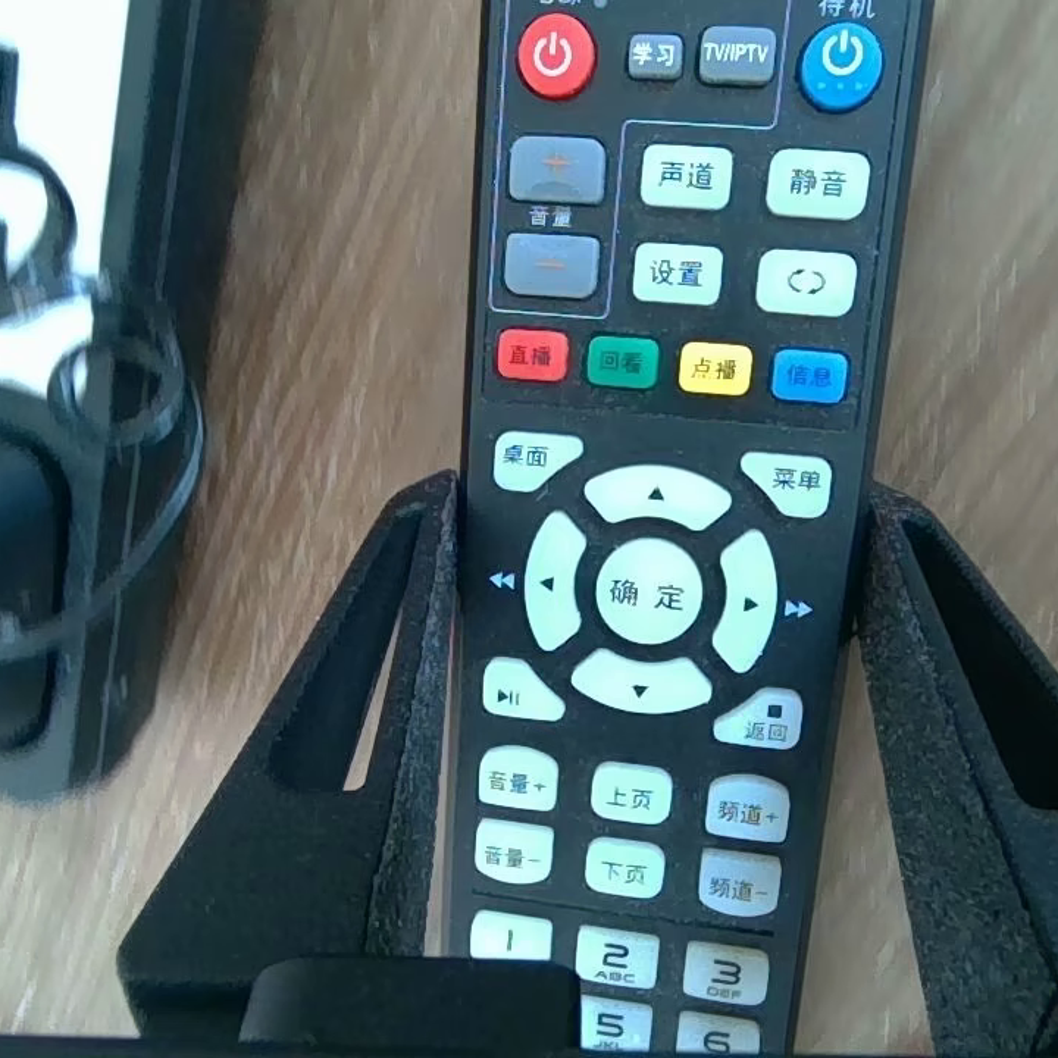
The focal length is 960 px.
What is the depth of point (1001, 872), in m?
0.074
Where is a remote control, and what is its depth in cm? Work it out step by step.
Pixel: (667, 296)
Endpoints: (463, 508), (859, 529)
Size in pixels = sqrt((859 - 463)^2 + (529 - 508)^2) = 397 px
Actual size ≈ 4.8 cm
Depth = focal length * actual size / size in pixels = 960 * 4.8 / 397 = 11.6 cm
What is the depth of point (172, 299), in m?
0.146
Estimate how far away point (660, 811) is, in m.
0.124
